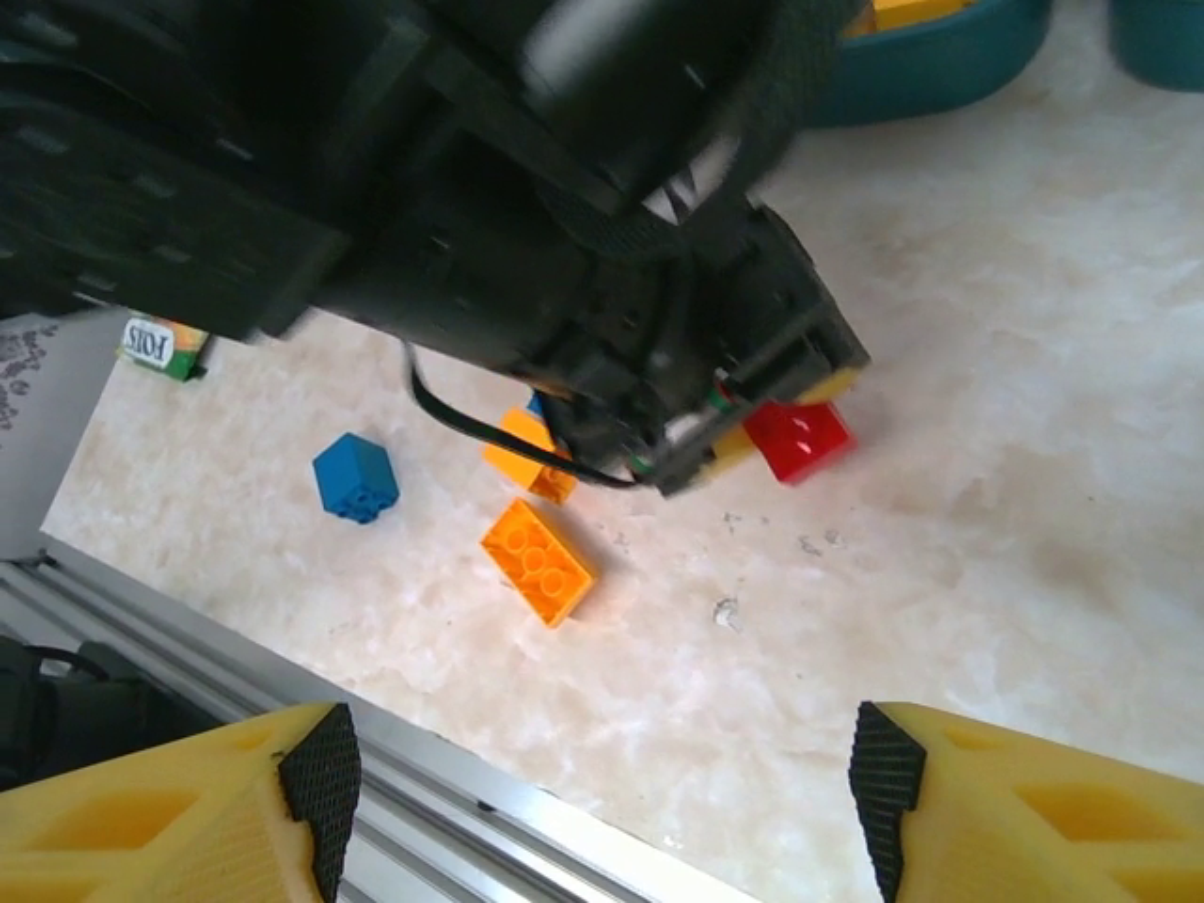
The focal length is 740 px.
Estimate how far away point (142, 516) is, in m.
0.580
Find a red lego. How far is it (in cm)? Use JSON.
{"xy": [800, 441], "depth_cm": 28.8}
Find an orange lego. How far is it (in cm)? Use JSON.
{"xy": [523, 546], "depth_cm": 36.3}
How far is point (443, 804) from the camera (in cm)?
36.8
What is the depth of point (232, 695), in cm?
47.2
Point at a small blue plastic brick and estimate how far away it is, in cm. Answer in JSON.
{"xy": [358, 484], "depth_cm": 42.1}
